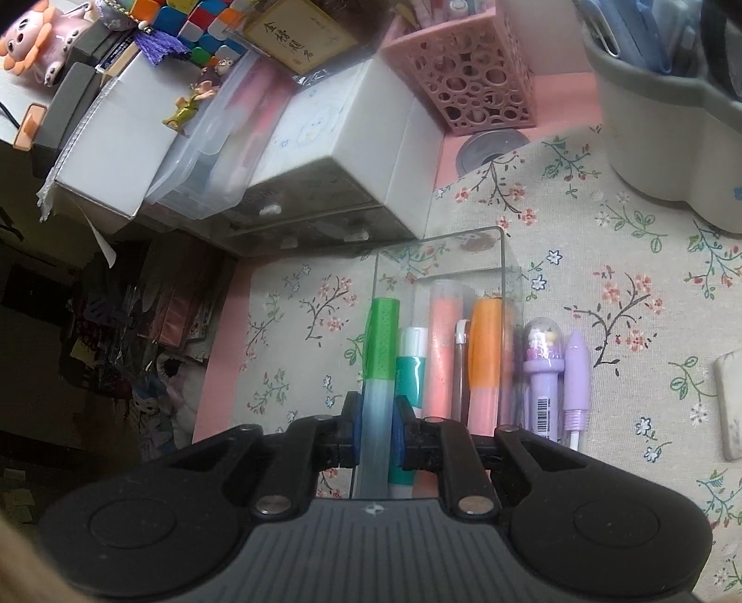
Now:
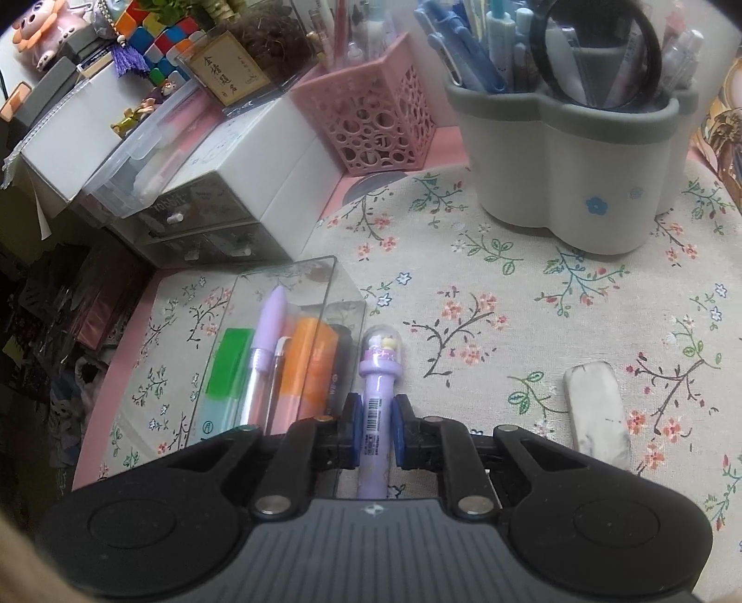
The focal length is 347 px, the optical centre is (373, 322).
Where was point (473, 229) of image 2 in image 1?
[612, 199]
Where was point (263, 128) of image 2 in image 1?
[365, 97]
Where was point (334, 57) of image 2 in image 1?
[428, 9]
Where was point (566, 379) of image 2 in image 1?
[718, 365]
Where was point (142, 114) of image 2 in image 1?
[201, 101]
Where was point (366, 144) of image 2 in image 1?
[473, 101]
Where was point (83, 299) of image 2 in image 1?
[156, 299]
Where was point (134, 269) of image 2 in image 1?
[205, 257]
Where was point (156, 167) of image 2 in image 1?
[234, 158]
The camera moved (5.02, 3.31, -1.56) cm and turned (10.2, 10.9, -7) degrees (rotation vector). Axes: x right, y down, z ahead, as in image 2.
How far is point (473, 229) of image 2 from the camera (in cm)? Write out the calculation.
Match in image 1: (612, 199)
Lens distortion: too large to triangulate
Depth by eye ~ 20.7 cm
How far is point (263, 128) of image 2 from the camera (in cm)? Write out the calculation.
Match in image 1: (365, 97)
Lens distortion: too large to triangulate
Depth by eye ~ 19.9 cm
